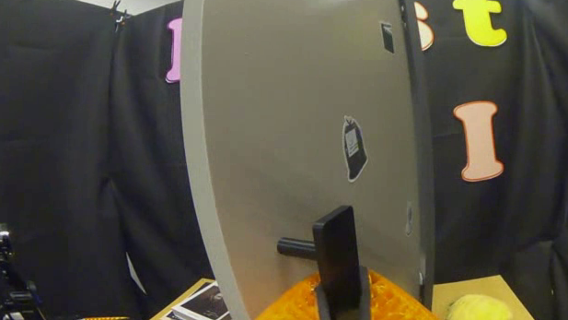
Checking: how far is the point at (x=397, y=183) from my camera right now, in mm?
I'd say 301mm.
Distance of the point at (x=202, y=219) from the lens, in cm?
11.6cm, roughly.
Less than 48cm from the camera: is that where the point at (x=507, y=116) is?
No
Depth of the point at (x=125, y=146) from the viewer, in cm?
It's 96.4cm away.
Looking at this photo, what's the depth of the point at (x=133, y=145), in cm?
About 95.8cm from the camera.
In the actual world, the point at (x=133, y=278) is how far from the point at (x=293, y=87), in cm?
I get 113.8cm.
